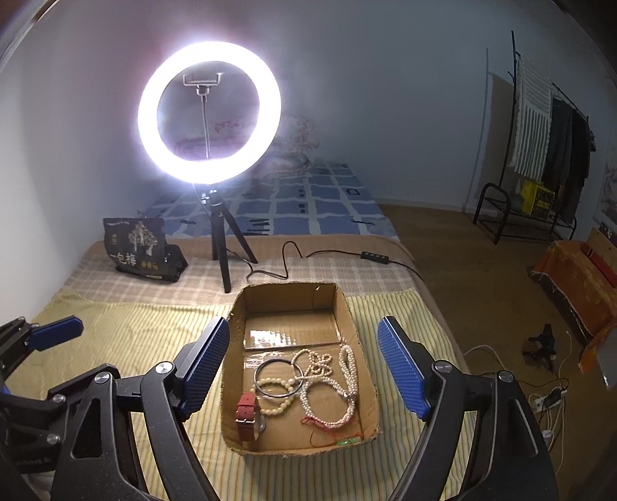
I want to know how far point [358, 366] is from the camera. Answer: 11.3 inches
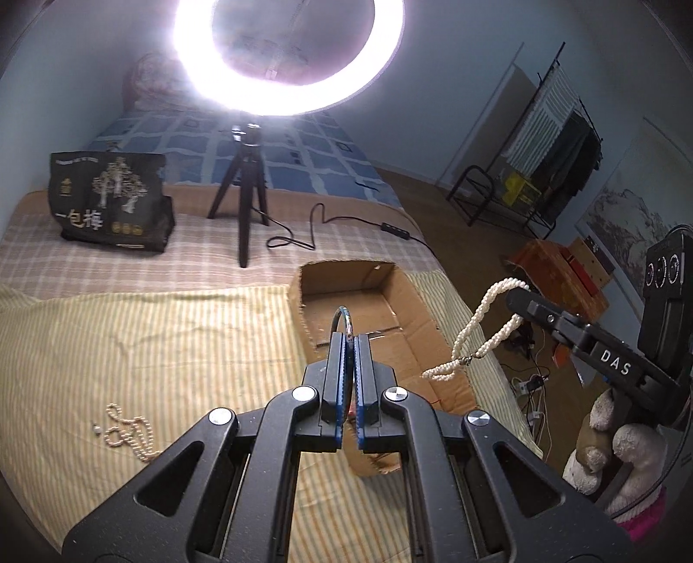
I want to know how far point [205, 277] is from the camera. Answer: 13.1 inches
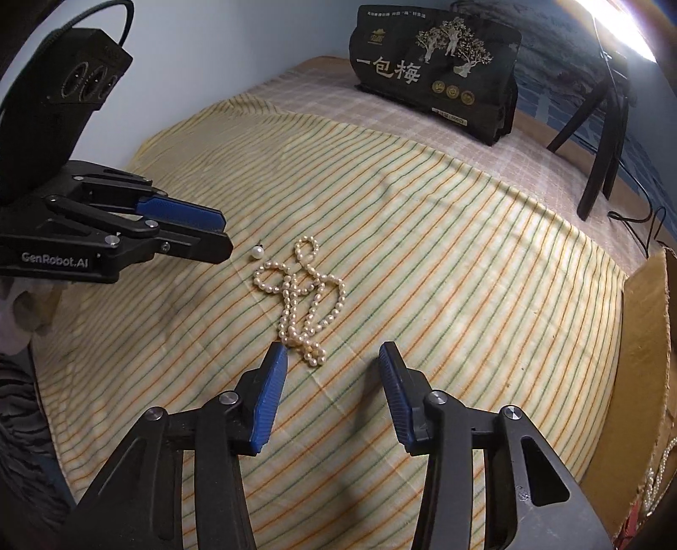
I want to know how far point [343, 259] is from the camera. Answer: 6.3 inches
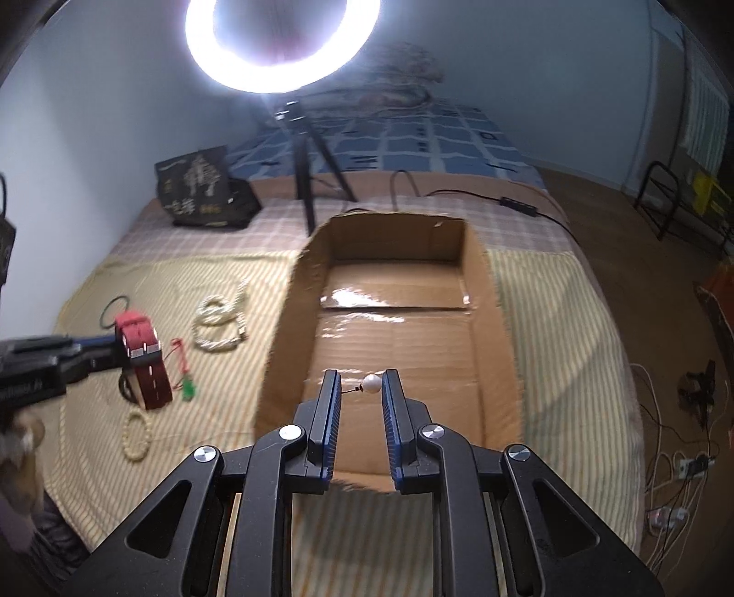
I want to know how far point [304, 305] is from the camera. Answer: 10.4 inches
